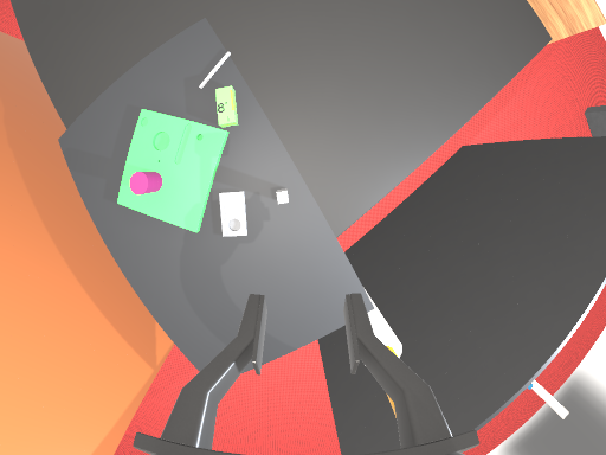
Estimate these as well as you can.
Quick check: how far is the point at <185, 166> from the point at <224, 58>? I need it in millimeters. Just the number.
200

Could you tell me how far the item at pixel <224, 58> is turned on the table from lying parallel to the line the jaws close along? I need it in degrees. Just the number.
52

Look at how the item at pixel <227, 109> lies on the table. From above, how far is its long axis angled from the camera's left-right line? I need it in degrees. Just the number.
83

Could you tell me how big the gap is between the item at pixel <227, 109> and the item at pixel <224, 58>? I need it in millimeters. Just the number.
31

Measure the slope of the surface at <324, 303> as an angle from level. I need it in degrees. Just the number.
0

